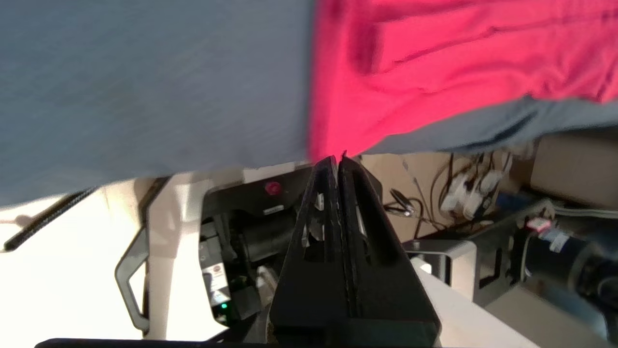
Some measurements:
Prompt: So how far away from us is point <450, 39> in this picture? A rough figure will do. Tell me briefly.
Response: About 240 millimetres from the camera.

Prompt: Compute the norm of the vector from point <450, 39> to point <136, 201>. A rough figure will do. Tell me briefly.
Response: 517 millimetres

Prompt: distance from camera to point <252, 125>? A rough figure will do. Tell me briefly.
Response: Looks like 223 millimetres.

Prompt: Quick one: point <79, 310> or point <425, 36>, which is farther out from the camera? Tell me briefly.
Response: Point <79, 310> is deeper.

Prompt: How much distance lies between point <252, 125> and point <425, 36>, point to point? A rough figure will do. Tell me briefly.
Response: roughly 140 millimetres

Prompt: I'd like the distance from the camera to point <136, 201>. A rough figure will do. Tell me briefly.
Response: Somewhere near 530 millimetres.

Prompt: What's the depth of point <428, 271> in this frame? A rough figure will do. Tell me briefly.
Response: It's roughly 394 millimetres from the lens.

